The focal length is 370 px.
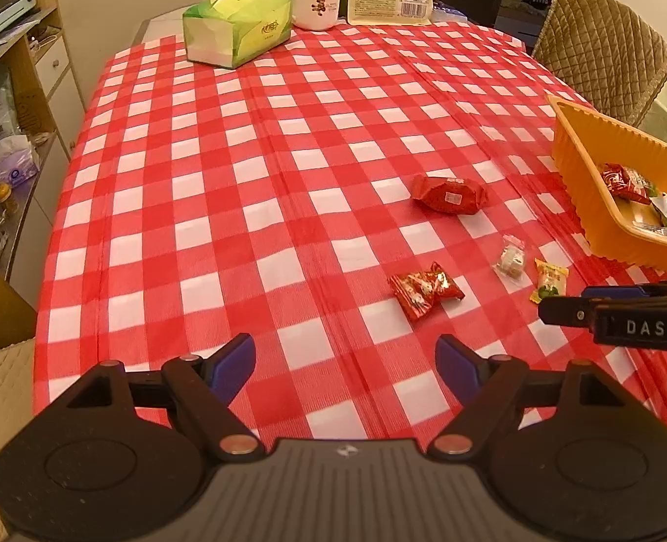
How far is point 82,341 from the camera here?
20.3cm

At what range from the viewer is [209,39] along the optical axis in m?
0.395

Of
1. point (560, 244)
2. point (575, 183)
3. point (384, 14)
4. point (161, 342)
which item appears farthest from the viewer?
point (384, 14)

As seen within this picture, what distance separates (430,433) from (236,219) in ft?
0.669

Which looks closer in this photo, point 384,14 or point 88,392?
point 88,392

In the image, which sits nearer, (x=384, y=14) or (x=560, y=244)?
(x=560, y=244)

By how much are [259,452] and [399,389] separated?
0.529ft

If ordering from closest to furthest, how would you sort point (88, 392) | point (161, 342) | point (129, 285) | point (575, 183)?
point (88, 392)
point (161, 342)
point (129, 285)
point (575, 183)

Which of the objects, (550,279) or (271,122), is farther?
(271,122)

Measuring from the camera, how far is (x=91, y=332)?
8.23 inches

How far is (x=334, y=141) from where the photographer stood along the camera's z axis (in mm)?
338

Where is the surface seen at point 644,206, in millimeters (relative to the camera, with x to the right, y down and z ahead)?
(398, -77, 337)

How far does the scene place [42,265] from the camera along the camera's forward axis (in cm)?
72.2

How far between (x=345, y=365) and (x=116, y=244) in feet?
0.644

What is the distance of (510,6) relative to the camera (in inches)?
95.11

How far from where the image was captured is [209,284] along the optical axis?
0.788 feet

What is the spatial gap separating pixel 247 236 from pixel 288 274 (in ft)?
0.153

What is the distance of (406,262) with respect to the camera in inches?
10.31

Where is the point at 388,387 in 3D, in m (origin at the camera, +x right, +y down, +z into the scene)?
(0.032, 0.070, 0.208)

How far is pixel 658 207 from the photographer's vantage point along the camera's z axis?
0.317 meters

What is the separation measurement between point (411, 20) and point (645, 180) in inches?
20.36

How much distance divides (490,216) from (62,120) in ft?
4.150

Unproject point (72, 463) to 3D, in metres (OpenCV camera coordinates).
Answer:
(-0.048, 0.036, 0.047)
